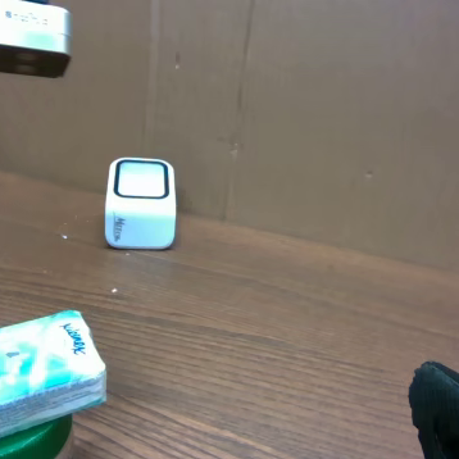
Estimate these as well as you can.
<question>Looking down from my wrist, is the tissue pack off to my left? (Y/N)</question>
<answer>Y</answer>
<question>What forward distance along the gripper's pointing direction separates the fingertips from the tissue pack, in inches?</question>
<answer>3.5 inches</answer>
